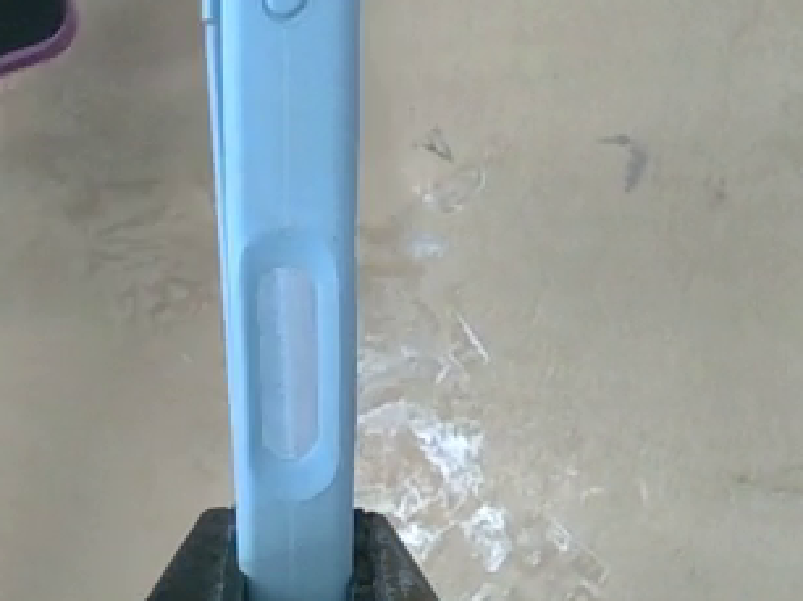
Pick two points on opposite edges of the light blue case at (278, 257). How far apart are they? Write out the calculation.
Actual size: about 1.2 cm
Opposite edges: (220, 257), (351, 259)
Size in pixels = sqrt((351 - 220)^2 + (259 - 257)^2) = 131 px
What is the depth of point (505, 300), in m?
0.375
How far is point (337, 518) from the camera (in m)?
0.114
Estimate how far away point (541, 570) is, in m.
0.355
